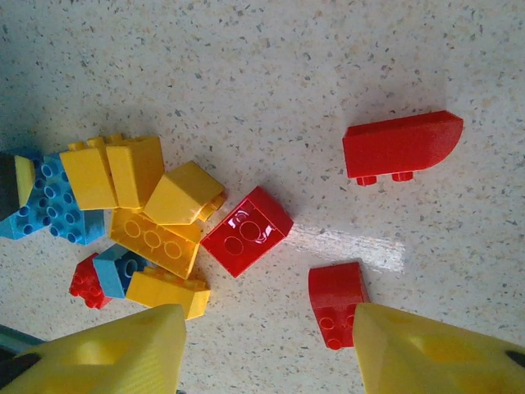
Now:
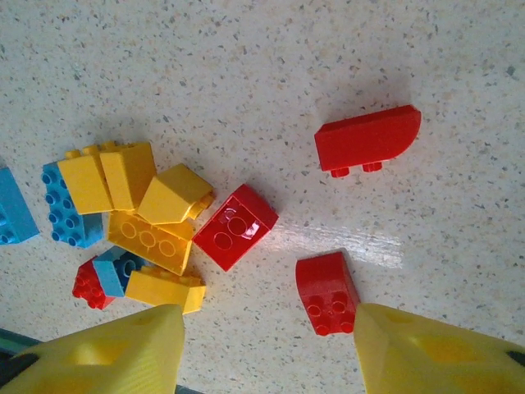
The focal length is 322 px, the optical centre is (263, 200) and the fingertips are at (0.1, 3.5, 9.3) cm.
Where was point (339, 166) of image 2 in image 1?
[366, 173]
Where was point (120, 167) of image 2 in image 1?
[127, 162]
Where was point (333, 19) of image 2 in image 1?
[367, 14]
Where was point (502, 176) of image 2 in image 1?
out of view
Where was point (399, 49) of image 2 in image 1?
[438, 50]
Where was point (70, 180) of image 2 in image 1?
[73, 173]
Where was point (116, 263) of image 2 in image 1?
[118, 262]
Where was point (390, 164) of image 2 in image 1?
[417, 173]
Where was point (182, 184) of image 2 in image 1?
[192, 183]
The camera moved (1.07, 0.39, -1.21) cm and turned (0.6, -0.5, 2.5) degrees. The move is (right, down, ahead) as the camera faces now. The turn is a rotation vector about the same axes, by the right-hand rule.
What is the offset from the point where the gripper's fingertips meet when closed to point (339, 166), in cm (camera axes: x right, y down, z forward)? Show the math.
Same point in image 1: (366, 173)
Lens distortion: small
With the camera's turn undone = (366, 173) rotated by (-0.6, 0.5, -2.5) degrees = (368, 172)
Disparity in x = 368 − 339 = 29 px
Pixels from centre = 368 − 263 = 105 px
Depth = (focal length × move right − pixels from centre × move ahead) / disparity = (322 × 1.07 − 105 × (-1.21)) / 29 = (344.54 − (-127.05)) / 29 = 471.59 / 29 = 16.3 cm
Right of the camera = (x − centre x) × depth / focal length = (339 − 263) × 16.3 / 322 = 3.8 cm
Down from the camera = (y − centre y) × depth / focal length = (166 − 200) × 16.3 / 322 = -1.7 cm
Offset = (right, down, depth) − fingertips = (3.8, -1.7, 16.3) − (0.1, 3.5, 9.3) = (3.7, -5.2, 7.0) cm
Between the fingers? no
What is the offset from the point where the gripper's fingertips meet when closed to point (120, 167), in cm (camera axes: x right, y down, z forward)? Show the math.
Same point in image 1: (127, 162)
Lens distortion: small
With the camera's turn undone = (127, 162) rotated by (-0.6, 0.5, -2.5) degrees = (129, 171)
Disparity in x = 129 − 120 = 9 px, too small to triangulate
Depth ≈ 19.6 cm
Right of the camera = (x − centre x) × depth / focal length = (120 − 263) × 19.6 / 322 = -8.7 cm
Down from the camera = (y − centre y) × depth / focal length = (167 − 200) × 19.6 / 322 = -2.0 cm
Offset = (right, down, depth) − fingertips = (-8.7, -2.0, 19.6) − (0.1, 3.5, 9.3) = (-8.8, -5.5, 10.3) cm
Between the fingers? no
